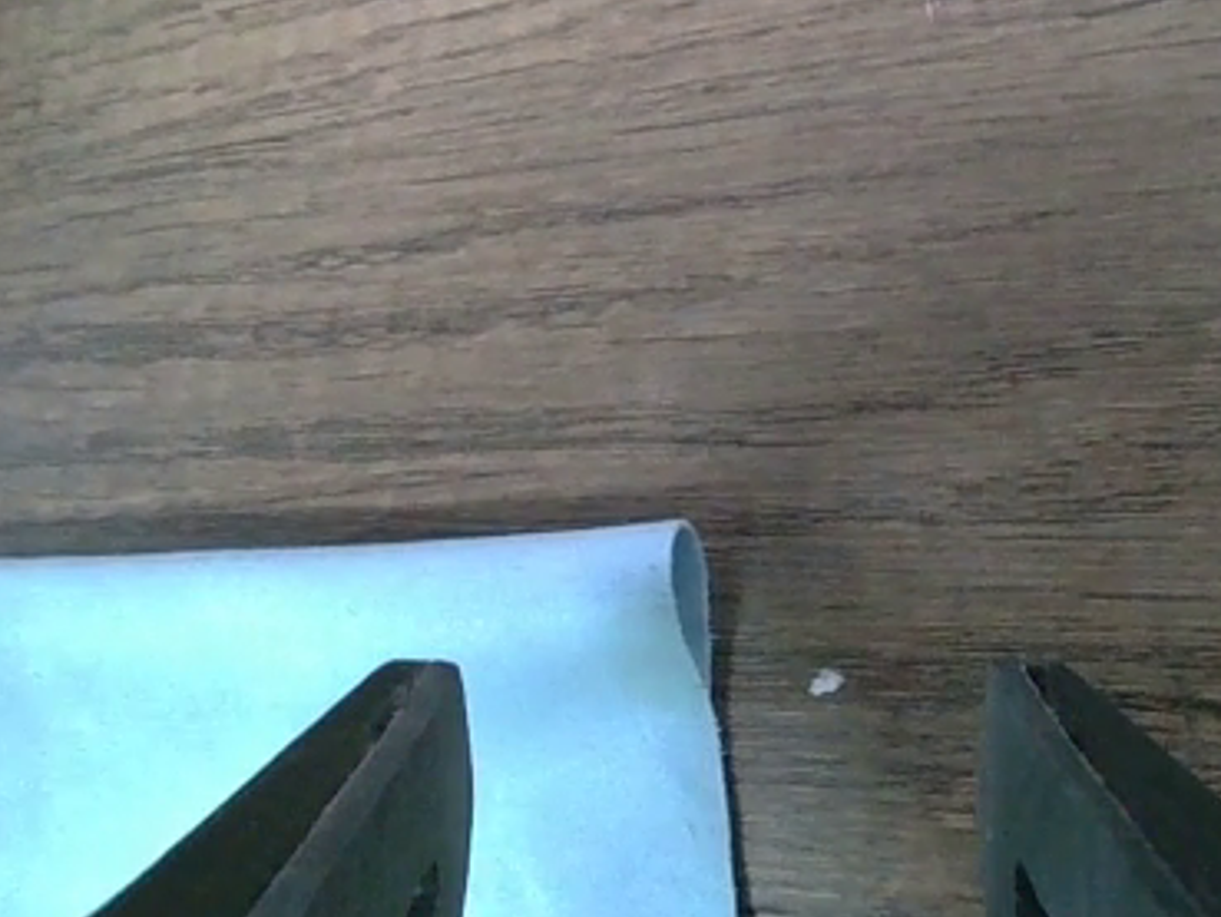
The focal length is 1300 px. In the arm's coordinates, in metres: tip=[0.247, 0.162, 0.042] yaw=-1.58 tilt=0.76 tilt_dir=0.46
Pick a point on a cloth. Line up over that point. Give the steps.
Cloth: pixel (34, 723)
Spot straight below the gripper: (849, 702)
Error right in the picture ≈ -0.104 m
Error up in the picture ≈ -0.007 m
Picture right, in the arm's axes = (cos(yaw), sin(yaw)) = (cos(-1.58), sin(-1.58)) = (-0.009, -1.000)
Picture up, in the arm's axes = (-sin(yaw), cos(yaw)) = (1.000, -0.009)
Move = error right * picture right + error up * picture up = -0.104 * (-0.009, -1.000) + (-0.007) * (1.000, -0.009) = (-0.006, 0.104) m
Goal = tip + move = (0.247, 0.162) + (-0.006, 0.104) = (0.241, 0.266) m
Length of the move = sqrt((-0.006)^2 + 0.104^2) = 0.104 m
Lined up already (within 0.02 m)? 0.104 >= 0.02, so no
